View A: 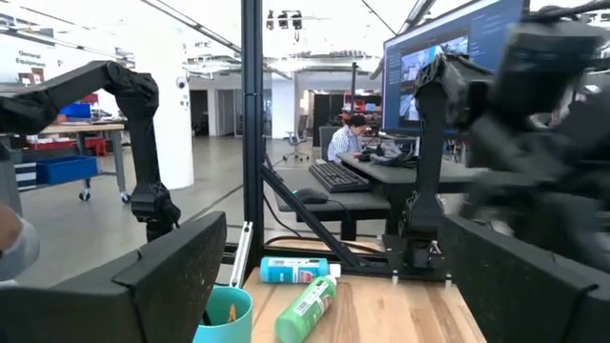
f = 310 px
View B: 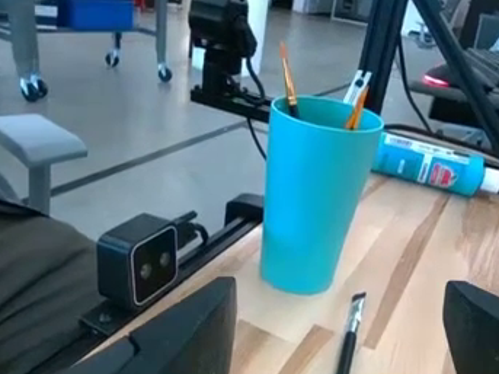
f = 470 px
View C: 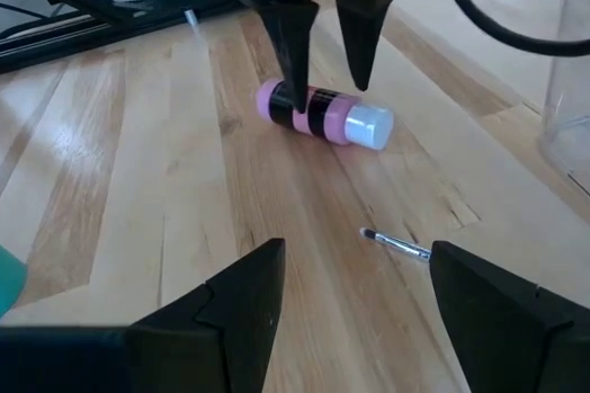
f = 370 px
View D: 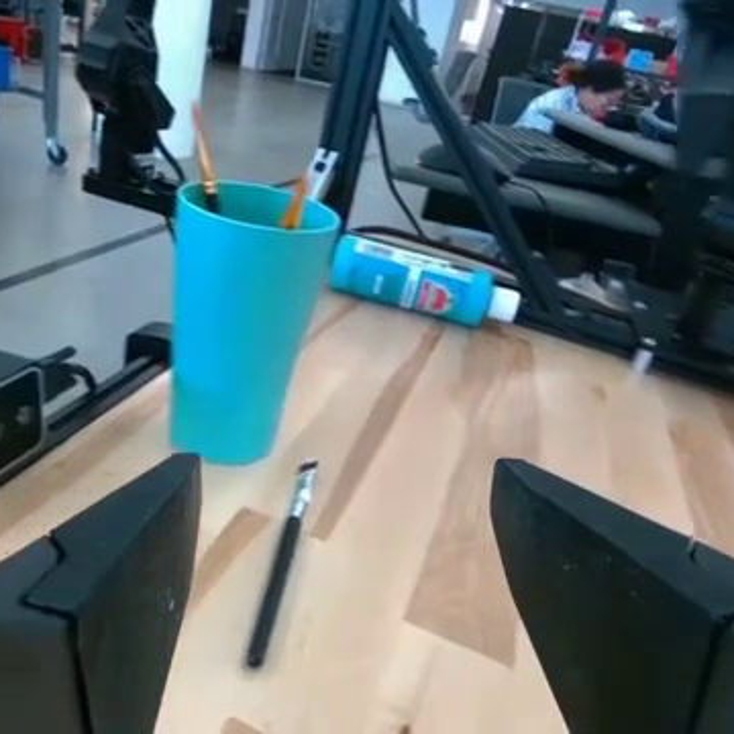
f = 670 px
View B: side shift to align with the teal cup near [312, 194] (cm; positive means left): +0.1
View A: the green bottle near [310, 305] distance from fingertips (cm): 42.8
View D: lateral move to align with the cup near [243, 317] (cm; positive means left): +3.0
